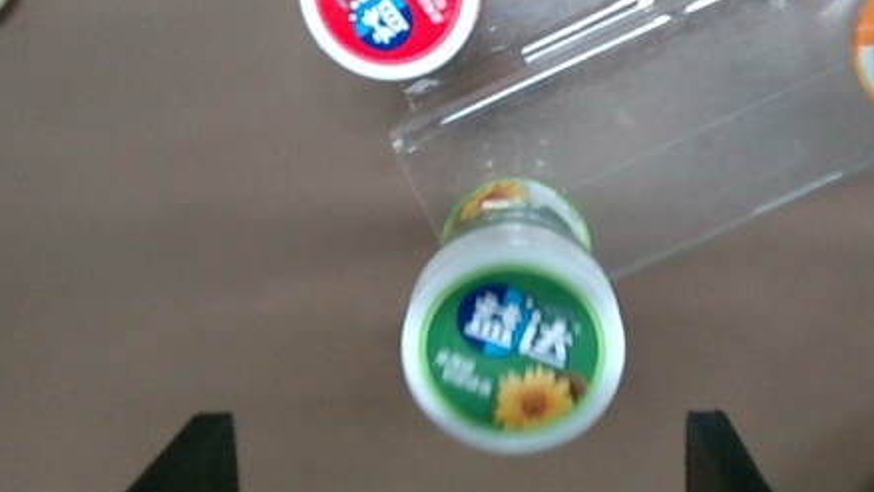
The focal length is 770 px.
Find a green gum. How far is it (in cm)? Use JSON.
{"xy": [512, 339], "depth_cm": 18.4}
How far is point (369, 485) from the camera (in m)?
0.452
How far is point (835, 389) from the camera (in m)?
0.437
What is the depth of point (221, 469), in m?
0.133
